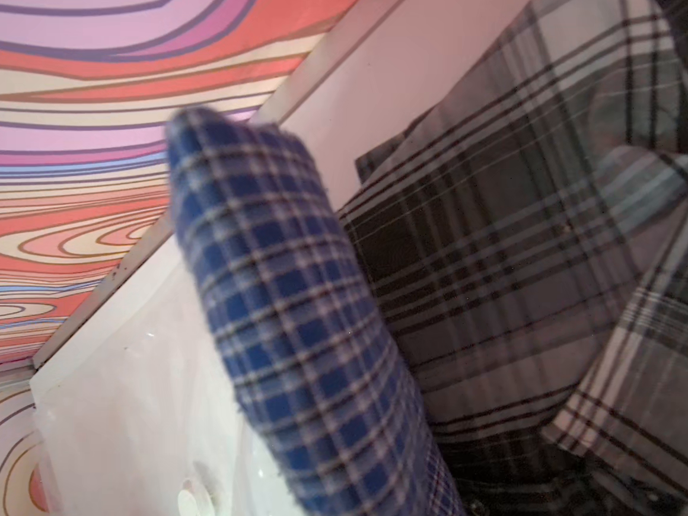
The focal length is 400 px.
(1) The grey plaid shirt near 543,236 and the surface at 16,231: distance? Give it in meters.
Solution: Looks like 0.435 m.
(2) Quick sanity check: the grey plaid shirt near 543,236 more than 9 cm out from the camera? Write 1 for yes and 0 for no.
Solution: 1
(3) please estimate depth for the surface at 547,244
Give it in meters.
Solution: Roughly 0.162 m.
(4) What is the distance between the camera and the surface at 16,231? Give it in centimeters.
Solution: Approximately 39.3 cm.
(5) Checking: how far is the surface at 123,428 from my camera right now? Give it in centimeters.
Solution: I'd say 49.6 cm.
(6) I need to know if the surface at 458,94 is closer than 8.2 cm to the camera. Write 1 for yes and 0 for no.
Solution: 0
